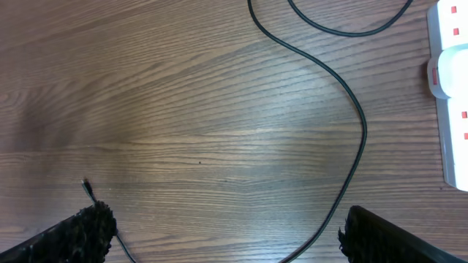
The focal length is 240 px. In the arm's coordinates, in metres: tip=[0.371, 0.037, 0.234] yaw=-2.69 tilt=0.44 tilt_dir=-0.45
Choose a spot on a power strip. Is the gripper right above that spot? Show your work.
Power strip: at (447, 14)
Going straight down, the gripper lands at: (281, 141)
Gap right in the picture ≈ 0.166 m
Gap up in the picture ≈ 0.142 m
Picture right, in the arm's axes = (cos(yaw), sin(yaw)) = (cos(-2.69), sin(-2.69)) = (-0.900, -0.436)
Picture up, in the arm's axes = (-sin(yaw), cos(yaw)) = (0.436, -0.900)
Move = gap right × picture right + gap up × picture up = 0.166 × (-0.900, -0.436) + 0.142 × (0.436, -0.900) = (-0.087, -0.200) m
Goal = tip + move = (0.371, 0.037) + (-0.087, -0.200) = (0.284, -0.163) m
Distance to move = √((-0.087)² + (-0.200)²) = 0.218 m
Lined up (within 0.02 m)? 0.218 ≥ 0.02, so no
